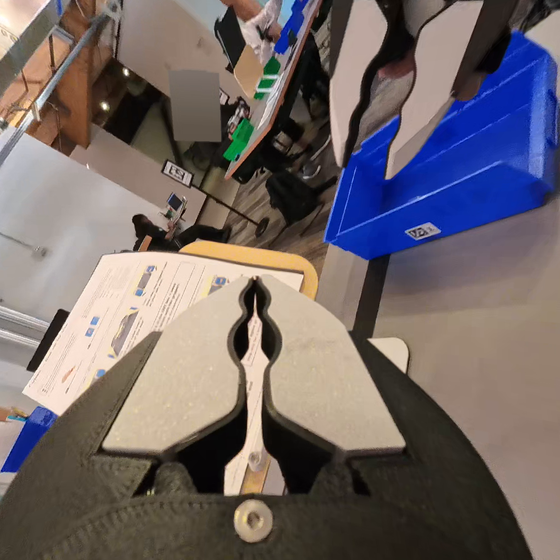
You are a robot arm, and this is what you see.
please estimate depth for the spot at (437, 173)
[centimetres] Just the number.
57.4
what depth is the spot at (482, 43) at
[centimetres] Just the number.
18.4
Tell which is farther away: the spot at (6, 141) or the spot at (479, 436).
spot at (6, 141)
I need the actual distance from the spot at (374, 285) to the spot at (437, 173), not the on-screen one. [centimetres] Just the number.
21.7
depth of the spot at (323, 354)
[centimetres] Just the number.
8.5
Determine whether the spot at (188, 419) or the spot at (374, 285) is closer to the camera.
spot at (188, 419)
